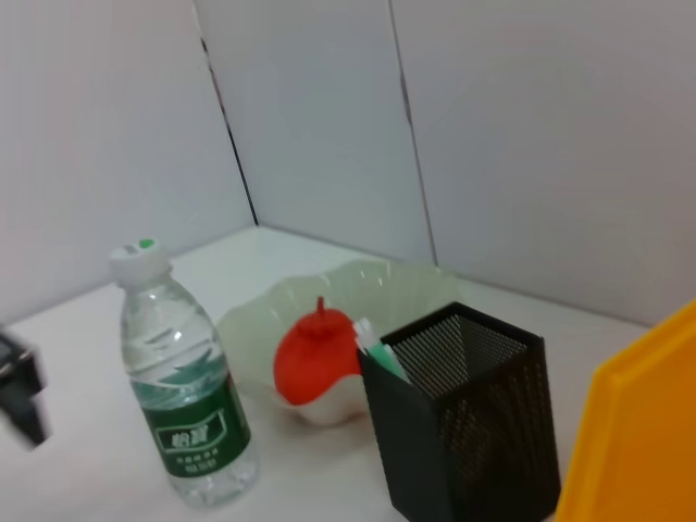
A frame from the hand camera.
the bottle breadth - 5.7 centimetres
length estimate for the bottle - 17.6 centimetres
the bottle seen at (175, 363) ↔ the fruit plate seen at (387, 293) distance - 24.6 centimetres
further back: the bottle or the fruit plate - the fruit plate
